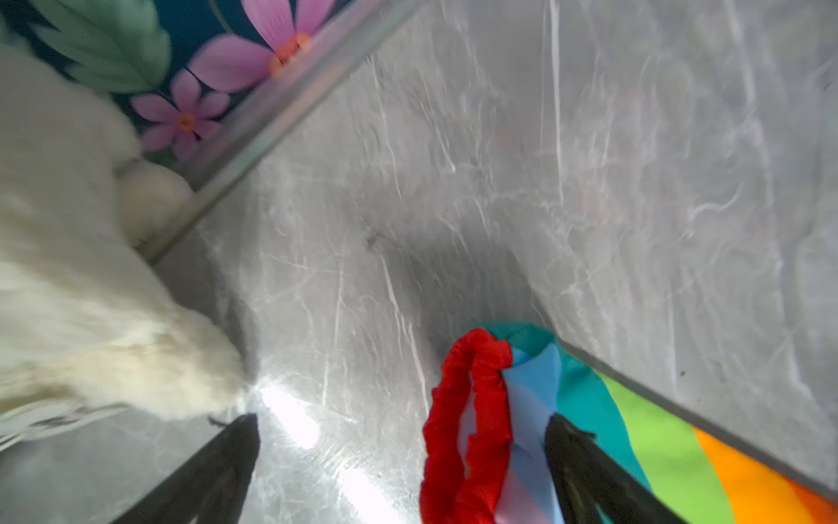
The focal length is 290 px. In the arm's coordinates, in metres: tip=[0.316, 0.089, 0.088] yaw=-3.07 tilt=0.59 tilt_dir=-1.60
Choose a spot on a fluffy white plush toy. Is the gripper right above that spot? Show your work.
Fluffy white plush toy: at (68, 271)
Going straight down, the gripper lands at: (399, 372)
Gap right in the picture ≈ -0.116 m
Gap up in the picture ≈ 0.049 m
Picture right, in the arm's axes = (cos(yaw), sin(yaw)) = (cos(-3.07), sin(-3.07)) = (-0.997, -0.072)
Picture up, in the arm's axes = (-sin(yaw), cos(yaw)) = (0.072, -0.997)
Move = gap right × picture right + gap up × picture up = -0.116 × (-0.997, -0.072) + 0.049 × (0.072, -0.997) = (0.119, -0.041) m
Target = tip + move = (0.316, 0.089) + (0.119, -0.041) = (0.435, 0.048) m
Distance to move = √(0.119² + (-0.041)²) = 0.126 m
Lined up (within 0.02 m)? 0.126 ≥ 0.02, so no
